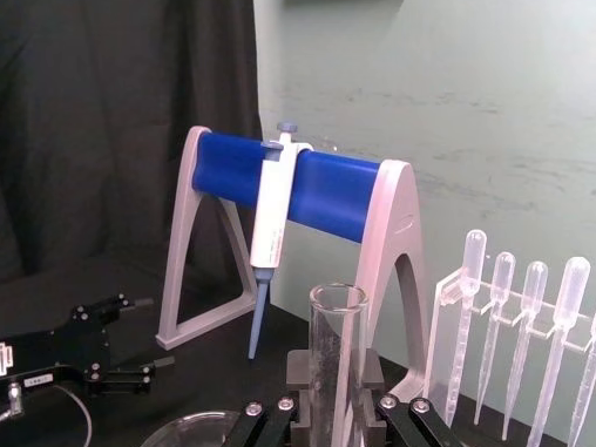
camera distance: the point at column 69, row 403 less than the point at column 9, row 187? Answer in JSON. -> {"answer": true}
camera distance: the point at column 15, row 257 less than the point at column 252, row 420? Answer in JSON. -> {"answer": false}
camera distance: the point at column 245, row 334 less than the dark curtain near column 74, row 89? Answer in JSON. -> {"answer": true}
camera distance: the point at column 80, row 211 less than the point at column 26, row 426? Answer in JSON. -> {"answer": false}
